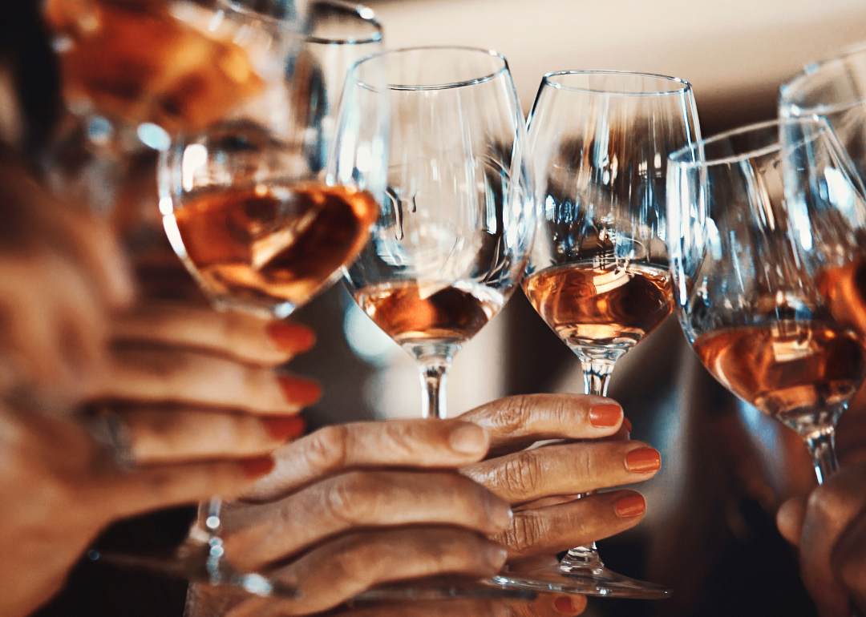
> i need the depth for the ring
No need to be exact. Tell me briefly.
34 cm or so.
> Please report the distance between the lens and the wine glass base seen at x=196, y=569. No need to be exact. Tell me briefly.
It's 37 cm away.
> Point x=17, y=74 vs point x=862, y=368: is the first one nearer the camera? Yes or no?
Yes
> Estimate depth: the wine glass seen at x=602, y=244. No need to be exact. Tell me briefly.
Depth: 51 cm.
